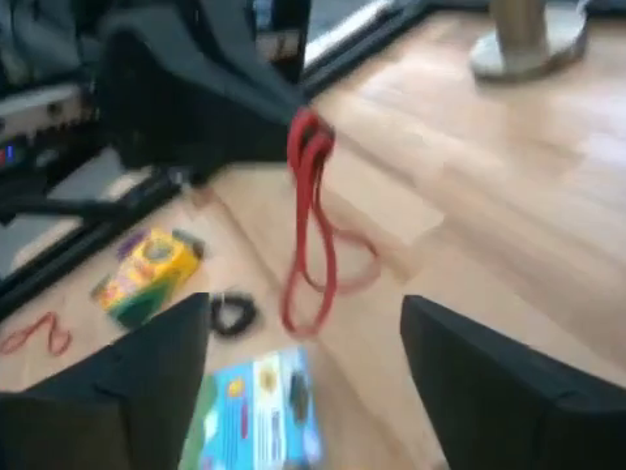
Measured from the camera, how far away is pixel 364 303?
1.001ft

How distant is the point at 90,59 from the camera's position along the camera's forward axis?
143 mm

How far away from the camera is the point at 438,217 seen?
1.100 feet

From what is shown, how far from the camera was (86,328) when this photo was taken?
425 millimetres

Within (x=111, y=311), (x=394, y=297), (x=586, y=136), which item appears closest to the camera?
(x=394, y=297)

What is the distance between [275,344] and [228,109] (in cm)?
21.1

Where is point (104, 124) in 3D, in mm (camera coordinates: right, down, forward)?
(-78, -41, 151)

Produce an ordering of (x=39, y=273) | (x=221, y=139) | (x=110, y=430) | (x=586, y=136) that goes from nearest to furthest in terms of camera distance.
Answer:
(x=110, y=430)
(x=221, y=139)
(x=586, y=136)
(x=39, y=273)

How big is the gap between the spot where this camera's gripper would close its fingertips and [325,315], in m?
0.201

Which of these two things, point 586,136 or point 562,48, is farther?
point 562,48

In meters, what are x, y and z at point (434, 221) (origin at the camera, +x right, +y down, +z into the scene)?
(0.092, -0.010, 0.333)

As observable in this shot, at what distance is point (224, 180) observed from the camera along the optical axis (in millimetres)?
519

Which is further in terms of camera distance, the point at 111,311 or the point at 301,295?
the point at 111,311

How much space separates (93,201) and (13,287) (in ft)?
0.559

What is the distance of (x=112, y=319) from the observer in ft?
1.236

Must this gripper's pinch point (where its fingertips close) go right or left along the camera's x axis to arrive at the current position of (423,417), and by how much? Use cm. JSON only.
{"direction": "right", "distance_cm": 6.0}

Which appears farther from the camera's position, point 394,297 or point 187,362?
point 394,297

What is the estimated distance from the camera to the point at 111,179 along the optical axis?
751 millimetres

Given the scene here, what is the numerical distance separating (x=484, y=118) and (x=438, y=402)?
14.21 inches

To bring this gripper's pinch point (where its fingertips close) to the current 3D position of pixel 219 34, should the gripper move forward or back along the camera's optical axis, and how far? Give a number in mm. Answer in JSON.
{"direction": "forward", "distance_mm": 47}

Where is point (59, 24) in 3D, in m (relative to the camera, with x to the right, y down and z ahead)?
(-0.101, -0.084, 0.159)

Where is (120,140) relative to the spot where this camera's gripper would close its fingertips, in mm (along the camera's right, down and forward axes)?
(-71, -54, 40)

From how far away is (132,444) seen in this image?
60 millimetres

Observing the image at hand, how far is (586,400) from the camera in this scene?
61mm

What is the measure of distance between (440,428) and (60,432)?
0.074 meters

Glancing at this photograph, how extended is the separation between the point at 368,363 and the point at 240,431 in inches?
3.50

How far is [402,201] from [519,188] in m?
0.086
